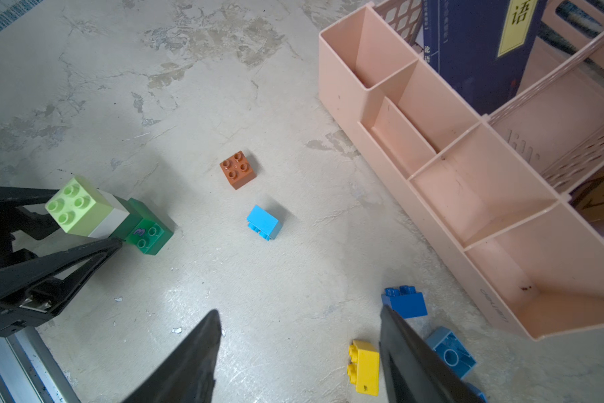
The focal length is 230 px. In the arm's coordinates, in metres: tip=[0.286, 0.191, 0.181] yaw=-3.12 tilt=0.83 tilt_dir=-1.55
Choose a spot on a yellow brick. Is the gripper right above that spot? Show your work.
Yellow brick: at (364, 366)
Going straight down, the gripper lands at: (301, 307)
Gap right in the image ≈ 0.058 m
Gap up in the image ≈ -0.043 m
Image right, in the arm's axes = (cos(yaw), sin(yaw)) = (cos(-3.12), sin(-3.12)) = (-1.000, -0.022)
Image up, in the arm's axes = (-sin(yaw), cos(yaw)) = (0.022, -1.000)
Move = gap right * image right + gap up * image up = 0.058 * (-1.000, -0.022) + (-0.043) * (0.022, -1.000) = (-0.059, 0.042) m
Target = tip + move = (0.286, 0.191) + (-0.059, 0.042) = (0.227, 0.233) m
Distance to move = sqrt((-0.059)^2 + 0.042^2) = 0.072 m
Lined up (within 0.02 m)? 0.072 >= 0.02, so no
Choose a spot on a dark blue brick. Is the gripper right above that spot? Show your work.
Dark blue brick: at (405, 302)
Going straight down, the gripper lands at: (301, 307)
Gap right in the image ≈ 0.099 m
Gap up in the image ≈ 0.007 m
Image right, in the arm's axes = (cos(yaw), sin(yaw)) = (cos(-3.12), sin(-3.12)) = (-1.000, -0.022)
Image up, in the arm's axes = (-sin(yaw), cos(yaw)) = (0.022, -1.000)
Move = gap right * image right + gap up * image up = 0.099 * (-1.000, -0.022) + 0.007 * (0.022, -1.000) = (-0.099, -0.009) m
Target = tip + move = (0.286, 0.191) + (-0.099, -0.009) = (0.187, 0.182) m
Distance to move = sqrt((-0.099)^2 + (-0.009)^2) = 0.099 m
Lined up (within 0.02 m)? 0.099 >= 0.02, so no
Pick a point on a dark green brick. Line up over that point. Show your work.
Dark green brick: at (149, 231)
Going straight down, the gripper lands at: (301, 307)
Gap right in the image ≈ -0.172 m
Gap up in the image ≈ 0.073 m
Image right, in the arm's axes = (cos(yaw), sin(yaw)) = (cos(-3.12), sin(-3.12)) = (-1.000, -0.022)
Image up, in the arm's axes = (-sin(yaw), cos(yaw)) = (0.022, -1.000)
Move = gap right * image right + gap up * image up = -0.172 * (-1.000, -0.022) + 0.073 * (0.022, -1.000) = (0.174, -0.069) m
Target = tip + move = (0.286, 0.191) + (0.174, -0.069) = (0.460, 0.122) m
Distance to move = sqrt(0.174^2 + (-0.069)^2) = 0.187 m
Lined up before moving (within 0.02 m)? 0.187 >= 0.02, so no
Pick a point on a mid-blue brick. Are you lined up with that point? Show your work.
Mid-blue brick: at (450, 352)
Going straight down, the gripper lands at: (301, 307)
Gap right in the image ≈ 0.141 m
Gap up in the image ≈ -0.034 m
Image right, in the arm's axes = (cos(yaw), sin(yaw)) = (cos(-3.12), sin(-3.12)) = (-1.000, -0.022)
Image up, in the arm's axes = (-sin(yaw), cos(yaw)) = (0.022, -1.000)
Move = gap right * image right + gap up * image up = 0.141 * (-1.000, -0.022) + (-0.034) * (0.022, -1.000) = (-0.142, 0.031) m
Target = tip + move = (0.286, 0.191) + (-0.142, 0.031) = (0.144, 0.222) m
Distance to move = sqrt((-0.142)^2 + 0.031^2) = 0.145 m
Lined up (within 0.02 m)? 0.145 >= 0.02, so no
